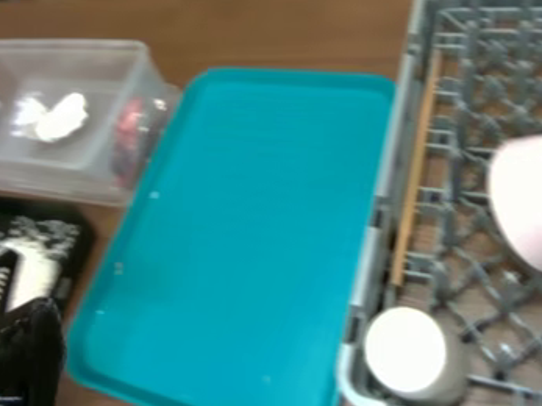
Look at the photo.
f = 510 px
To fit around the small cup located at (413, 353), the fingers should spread fifty-six millimetres.
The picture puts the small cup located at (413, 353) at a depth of three hundred forty-nine millimetres.
